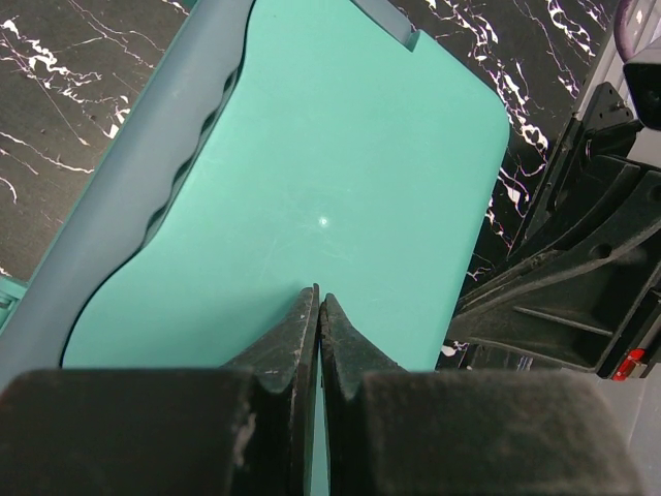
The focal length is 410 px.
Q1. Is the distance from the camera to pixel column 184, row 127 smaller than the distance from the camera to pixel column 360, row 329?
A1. yes

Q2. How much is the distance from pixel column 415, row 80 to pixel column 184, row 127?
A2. about 10.3 centimeters

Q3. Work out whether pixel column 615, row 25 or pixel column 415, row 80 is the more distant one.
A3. pixel column 615, row 25

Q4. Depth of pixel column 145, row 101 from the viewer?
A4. about 12.8 centimeters

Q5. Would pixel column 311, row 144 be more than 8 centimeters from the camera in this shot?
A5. yes

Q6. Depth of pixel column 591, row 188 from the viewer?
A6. about 20.4 centimeters

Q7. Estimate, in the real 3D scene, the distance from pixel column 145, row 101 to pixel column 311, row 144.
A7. about 5.9 centimeters

